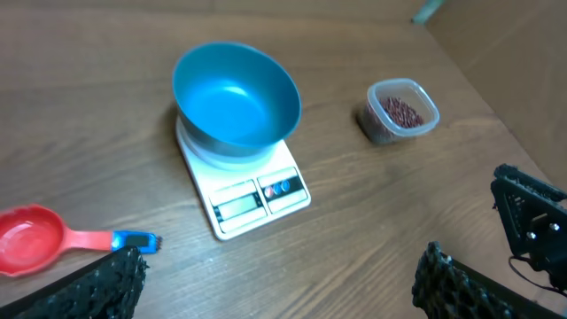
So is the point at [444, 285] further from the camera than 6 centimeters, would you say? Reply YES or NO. YES.
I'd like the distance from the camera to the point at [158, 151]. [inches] Roughly 15.7 inches.
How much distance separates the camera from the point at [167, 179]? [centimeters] Roughly 38.5 centimeters.
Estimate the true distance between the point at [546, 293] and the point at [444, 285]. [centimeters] Roughly 70.5 centimeters.
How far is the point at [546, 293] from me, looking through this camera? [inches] Roughly 22.0 inches.
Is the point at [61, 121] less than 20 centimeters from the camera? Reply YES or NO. NO.
